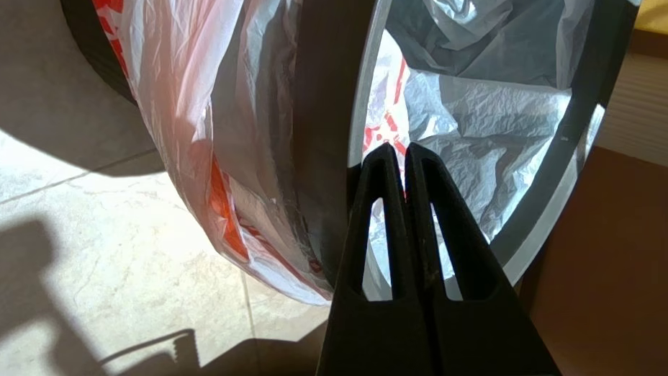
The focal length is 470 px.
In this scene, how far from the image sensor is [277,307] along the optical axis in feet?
1.956

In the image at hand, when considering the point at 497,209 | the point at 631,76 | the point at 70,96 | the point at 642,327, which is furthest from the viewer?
the point at 642,327

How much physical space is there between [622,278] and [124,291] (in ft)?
3.313

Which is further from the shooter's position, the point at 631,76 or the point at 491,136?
the point at 631,76

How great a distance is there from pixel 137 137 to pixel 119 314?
16.5 cm

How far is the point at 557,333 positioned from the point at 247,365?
91.9cm

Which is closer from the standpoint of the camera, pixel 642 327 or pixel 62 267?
pixel 62 267

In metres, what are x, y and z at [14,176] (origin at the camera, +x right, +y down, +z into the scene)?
(-0.219, -0.008, 0.329)

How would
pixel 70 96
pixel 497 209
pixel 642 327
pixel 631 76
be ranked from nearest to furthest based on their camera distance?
pixel 497 209 < pixel 70 96 < pixel 631 76 < pixel 642 327

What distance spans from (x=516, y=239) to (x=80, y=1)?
0.976 feet

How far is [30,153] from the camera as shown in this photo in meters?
0.331

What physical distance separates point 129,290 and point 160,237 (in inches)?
2.13

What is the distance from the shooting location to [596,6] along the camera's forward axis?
248 mm

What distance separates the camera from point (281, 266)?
0.489 ft

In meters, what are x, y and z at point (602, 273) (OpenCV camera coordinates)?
(0.608, 0.193, 1.032)

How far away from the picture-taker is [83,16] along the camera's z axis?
0.299 m

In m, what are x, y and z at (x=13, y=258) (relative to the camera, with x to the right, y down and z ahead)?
(-0.231, 0.050, 0.348)

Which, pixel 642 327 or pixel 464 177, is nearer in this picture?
pixel 464 177

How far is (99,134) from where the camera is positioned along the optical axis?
36.0cm

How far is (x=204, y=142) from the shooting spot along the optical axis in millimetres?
125

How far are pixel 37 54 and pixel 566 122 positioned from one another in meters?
0.337

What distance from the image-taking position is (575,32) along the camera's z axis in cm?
25.3

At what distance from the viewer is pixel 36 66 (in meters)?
0.314
